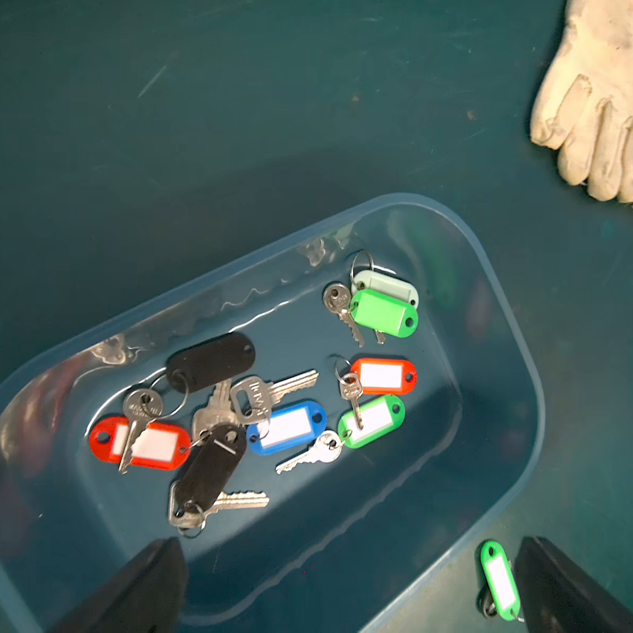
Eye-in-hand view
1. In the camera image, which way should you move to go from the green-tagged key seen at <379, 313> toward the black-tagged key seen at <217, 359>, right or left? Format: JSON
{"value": "left"}
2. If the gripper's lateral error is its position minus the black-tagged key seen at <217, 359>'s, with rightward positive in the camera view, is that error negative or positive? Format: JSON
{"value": "positive"}
